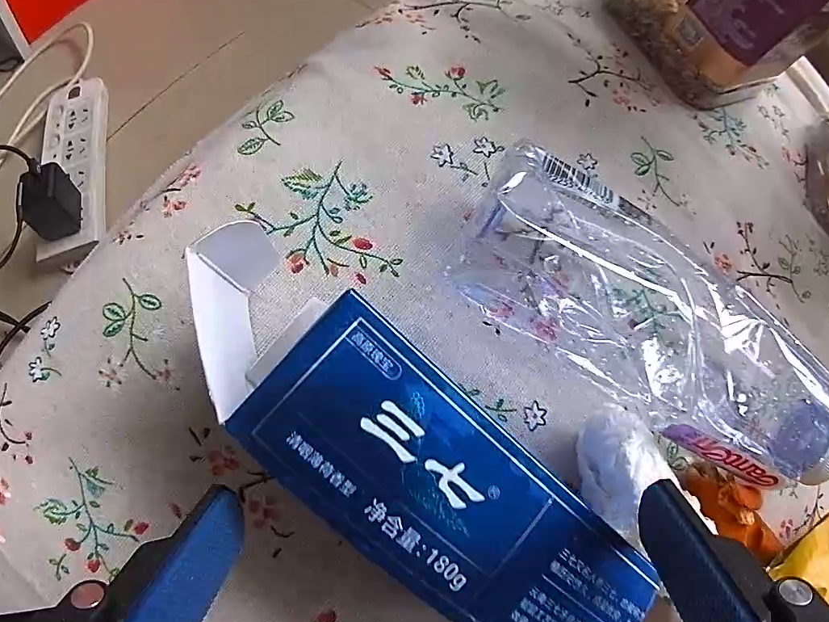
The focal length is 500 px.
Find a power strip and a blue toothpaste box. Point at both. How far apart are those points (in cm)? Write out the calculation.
Power strip: at (77, 111), depth ~ 36.6 cm
Blue toothpaste box: at (354, 421), depth ~ 9.8 cm
Gap across the image ~ 44.6 cm
Depth gap = 36.6 - 9.8 = 26.8 cm
Straight-line distance = sqrt(gap across the image**2 + depth gap**2) = sqrt(44.6**2 + 26.8**2) = 52.0 cm
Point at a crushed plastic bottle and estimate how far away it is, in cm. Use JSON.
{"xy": [754, 373], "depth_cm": 14.0}
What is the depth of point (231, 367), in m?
0.099
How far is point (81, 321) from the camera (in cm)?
13.3
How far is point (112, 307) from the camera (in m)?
0.137
